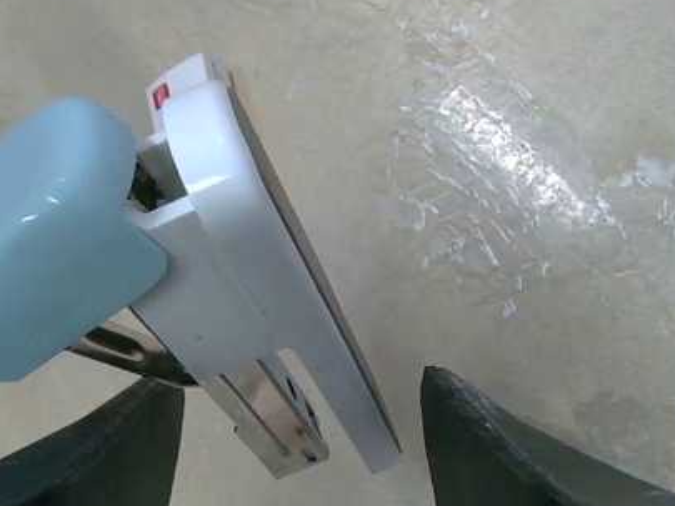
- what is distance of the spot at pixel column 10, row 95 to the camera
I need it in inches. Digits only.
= 12.5
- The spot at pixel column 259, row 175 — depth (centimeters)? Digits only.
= 8.8
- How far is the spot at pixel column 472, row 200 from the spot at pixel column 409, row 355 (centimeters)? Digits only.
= 5.3
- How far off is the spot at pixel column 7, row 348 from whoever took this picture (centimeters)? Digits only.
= 9.1
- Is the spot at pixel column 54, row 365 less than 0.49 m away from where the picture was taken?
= yes
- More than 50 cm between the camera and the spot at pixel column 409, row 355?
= no
